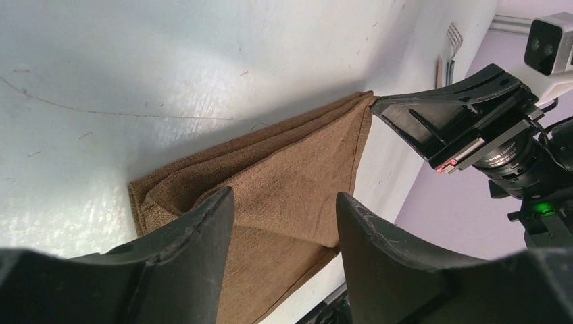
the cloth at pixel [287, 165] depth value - 217 mm
